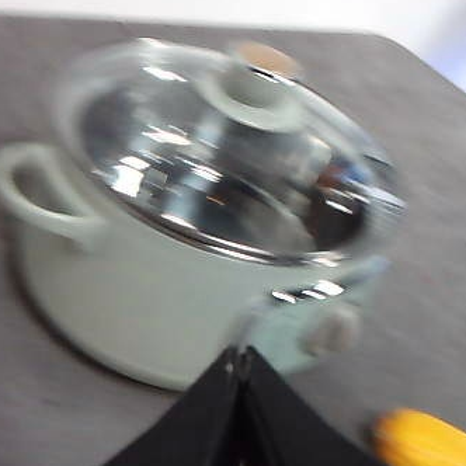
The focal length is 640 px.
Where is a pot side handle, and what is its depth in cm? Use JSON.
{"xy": [80, 223], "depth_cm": 32.9}
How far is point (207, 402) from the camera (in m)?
0.103
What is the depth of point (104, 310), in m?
0.365
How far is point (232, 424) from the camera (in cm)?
10.7
